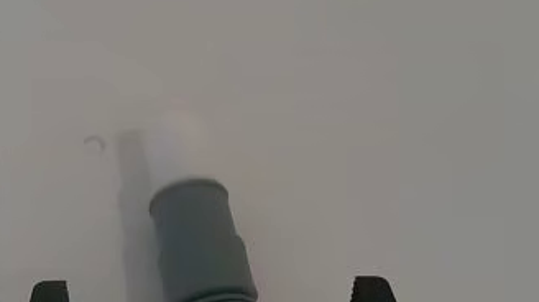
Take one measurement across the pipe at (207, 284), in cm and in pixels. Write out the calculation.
Actual size ~ 2.5 cm
Edge pixels: (166, 298), (248, 272)
Size in the image = sqrt((248 - 166)**2 + (298 - 272)**2) = 86 px
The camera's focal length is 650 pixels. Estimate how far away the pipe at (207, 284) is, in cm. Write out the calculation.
Depth = focal length * actual size / size in the image = 650 * 2.5 / 86 = 18.9 cm
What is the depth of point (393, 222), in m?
0.238
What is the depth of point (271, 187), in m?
0.239
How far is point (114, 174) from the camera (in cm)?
23.4
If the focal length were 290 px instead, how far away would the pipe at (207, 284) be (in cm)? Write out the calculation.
Depth = focal length * actual size / size in the image = 290 * 2.5 / 86 = 8.4 cm
